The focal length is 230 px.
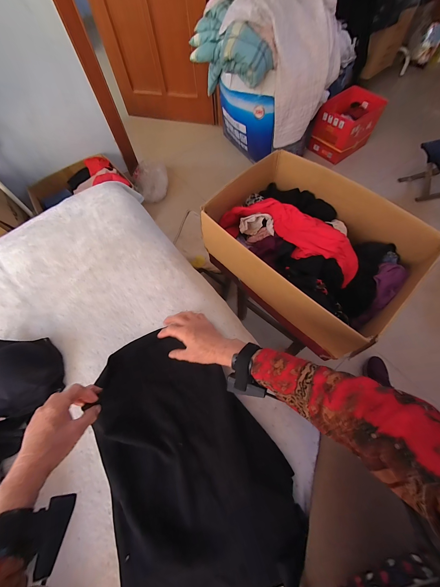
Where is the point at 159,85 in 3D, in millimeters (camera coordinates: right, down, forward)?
(-420, -1430, 1581)

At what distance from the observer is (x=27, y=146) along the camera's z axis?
1102 mm

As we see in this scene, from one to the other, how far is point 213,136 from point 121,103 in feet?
2.443

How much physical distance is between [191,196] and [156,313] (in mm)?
1157

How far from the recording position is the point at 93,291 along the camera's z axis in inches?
22.47

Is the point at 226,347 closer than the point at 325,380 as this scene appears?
No

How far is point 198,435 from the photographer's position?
17.09 inches

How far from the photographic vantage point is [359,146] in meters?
1.541

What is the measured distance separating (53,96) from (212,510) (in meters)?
1.635

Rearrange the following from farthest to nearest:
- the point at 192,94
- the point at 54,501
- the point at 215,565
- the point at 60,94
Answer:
the point at 192,94 > the point at 60,94 > the point at 215,565 > the point at 54,501

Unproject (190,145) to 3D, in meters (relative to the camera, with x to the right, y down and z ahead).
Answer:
(-0.208, -1.063, 1.643)

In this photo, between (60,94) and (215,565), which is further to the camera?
(60,94)

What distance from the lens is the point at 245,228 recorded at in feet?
2.012

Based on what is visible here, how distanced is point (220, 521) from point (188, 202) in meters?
1.449

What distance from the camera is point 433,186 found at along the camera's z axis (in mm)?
1439

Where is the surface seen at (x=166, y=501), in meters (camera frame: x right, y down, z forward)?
(-0.091, 0.350, 0.387)

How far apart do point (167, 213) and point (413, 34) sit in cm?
231.2

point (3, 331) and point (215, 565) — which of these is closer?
point (215, 565)

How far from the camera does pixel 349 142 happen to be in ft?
4.717

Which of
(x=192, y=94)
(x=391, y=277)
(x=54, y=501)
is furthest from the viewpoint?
(x=192, y=94)

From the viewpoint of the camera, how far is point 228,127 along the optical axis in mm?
1497

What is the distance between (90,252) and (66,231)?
0.109 metres

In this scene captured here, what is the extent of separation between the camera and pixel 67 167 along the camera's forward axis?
1.216m
